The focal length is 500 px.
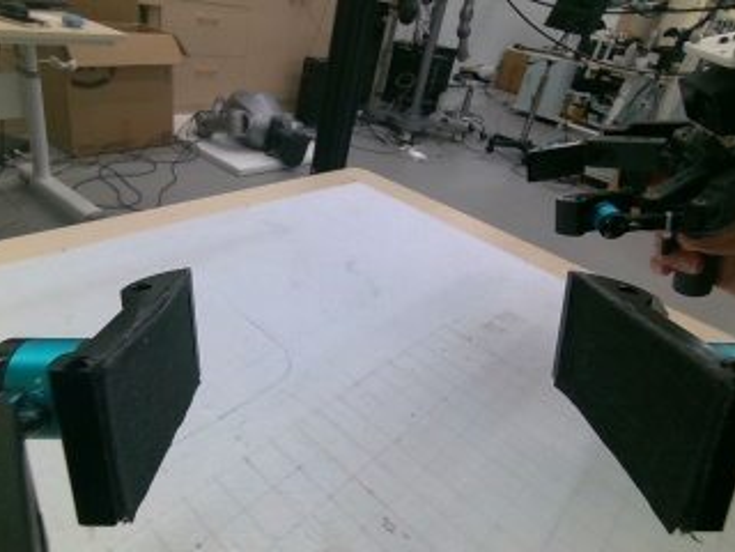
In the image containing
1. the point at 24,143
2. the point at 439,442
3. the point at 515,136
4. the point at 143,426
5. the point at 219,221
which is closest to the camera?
the point at 143,426

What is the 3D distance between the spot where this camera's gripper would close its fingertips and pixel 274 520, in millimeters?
184

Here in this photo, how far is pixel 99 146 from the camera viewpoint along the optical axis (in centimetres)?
219.6

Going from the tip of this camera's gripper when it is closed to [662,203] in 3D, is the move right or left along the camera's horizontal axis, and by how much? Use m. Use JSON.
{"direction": "right", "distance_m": 0.159}

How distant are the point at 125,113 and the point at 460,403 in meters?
2.363

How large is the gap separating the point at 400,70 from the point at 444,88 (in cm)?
35.8

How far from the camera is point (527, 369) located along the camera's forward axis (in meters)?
0.405

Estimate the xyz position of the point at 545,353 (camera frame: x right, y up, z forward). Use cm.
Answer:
(14.8, -6.5, 43.1)

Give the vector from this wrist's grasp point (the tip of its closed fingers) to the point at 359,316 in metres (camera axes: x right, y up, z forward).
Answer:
(-0.008, -0.026, 0.306)

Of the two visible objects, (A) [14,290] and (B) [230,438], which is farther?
(A) [14,290]

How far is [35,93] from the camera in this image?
1.586 metres

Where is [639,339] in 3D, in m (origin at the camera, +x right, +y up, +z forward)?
(0.043, -0.010, 0.083)

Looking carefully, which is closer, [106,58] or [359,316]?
[359,316]

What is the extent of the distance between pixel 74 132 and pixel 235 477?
2.301 m

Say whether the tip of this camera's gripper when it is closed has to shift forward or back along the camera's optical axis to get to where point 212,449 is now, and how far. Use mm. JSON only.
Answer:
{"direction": "forward", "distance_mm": 161}

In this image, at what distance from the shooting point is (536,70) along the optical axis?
157.33 inches

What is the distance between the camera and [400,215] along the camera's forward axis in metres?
0.624

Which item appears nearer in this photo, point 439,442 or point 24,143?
point 439,442

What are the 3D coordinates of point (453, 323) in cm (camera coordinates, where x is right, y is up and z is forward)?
(7.4, -4.1, 44.1)

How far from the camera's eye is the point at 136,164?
7.227 feet

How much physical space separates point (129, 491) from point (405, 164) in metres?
3.094

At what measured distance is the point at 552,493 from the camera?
0.305 m

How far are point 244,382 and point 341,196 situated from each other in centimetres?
36.1

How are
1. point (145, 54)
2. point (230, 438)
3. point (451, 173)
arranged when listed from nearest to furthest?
1. point (230, 438)
2. point (145, 54)
3. point (451, 173)

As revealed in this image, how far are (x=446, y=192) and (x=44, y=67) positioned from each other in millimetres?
2015

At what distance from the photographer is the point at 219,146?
2504 mm

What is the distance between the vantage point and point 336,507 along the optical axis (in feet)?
0.863
